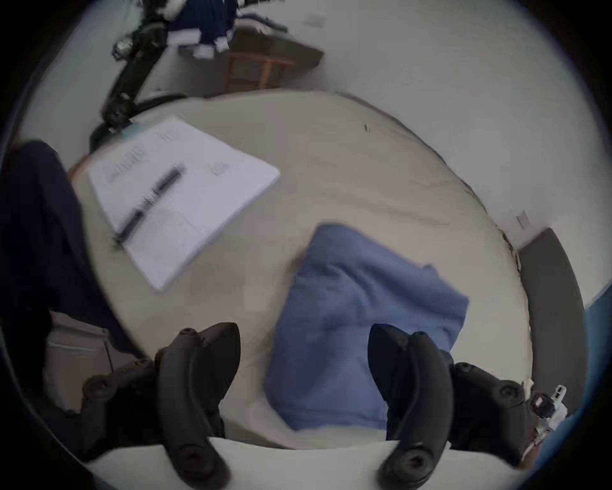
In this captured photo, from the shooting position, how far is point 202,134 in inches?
10.25

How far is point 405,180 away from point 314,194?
0.326 m

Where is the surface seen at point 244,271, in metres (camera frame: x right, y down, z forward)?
(-0.064, 0.027, 0.178)

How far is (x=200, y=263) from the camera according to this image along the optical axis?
164mm

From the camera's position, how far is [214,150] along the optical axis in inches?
9.70

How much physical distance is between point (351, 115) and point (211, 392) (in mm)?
831

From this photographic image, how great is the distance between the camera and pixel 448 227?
40.4 cm

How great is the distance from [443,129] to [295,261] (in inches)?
54.36

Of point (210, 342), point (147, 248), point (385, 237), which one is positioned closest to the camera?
point (210, 342)

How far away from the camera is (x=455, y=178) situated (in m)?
0.812

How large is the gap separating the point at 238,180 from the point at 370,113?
0.939 m

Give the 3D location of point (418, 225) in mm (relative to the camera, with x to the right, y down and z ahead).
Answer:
(239, -44, 339)

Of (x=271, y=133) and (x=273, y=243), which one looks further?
(x=271, y=133)

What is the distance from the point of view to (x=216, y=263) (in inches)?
6.74

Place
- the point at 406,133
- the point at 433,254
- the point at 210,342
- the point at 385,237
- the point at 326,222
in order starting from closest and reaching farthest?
the point at 210,342
the point at 326,222
the point at 385,237
the point at 433,254
the point at 406,133

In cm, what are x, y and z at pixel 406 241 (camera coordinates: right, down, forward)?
(17.9, -0.8, 29.4)

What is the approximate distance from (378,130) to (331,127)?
0.314 m

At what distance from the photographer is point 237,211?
0.207 metres

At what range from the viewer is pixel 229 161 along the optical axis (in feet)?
0.799

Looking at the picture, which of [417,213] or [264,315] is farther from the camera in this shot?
[417,213]

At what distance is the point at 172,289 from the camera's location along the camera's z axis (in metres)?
0.143

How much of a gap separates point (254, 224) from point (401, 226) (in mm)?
262

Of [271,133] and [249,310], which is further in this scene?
[271,133]
